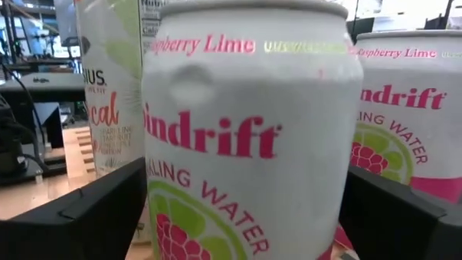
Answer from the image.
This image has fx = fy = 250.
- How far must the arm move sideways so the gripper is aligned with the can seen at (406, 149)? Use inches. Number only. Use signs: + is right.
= +3.0
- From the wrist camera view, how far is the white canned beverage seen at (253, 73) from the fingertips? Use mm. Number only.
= 63
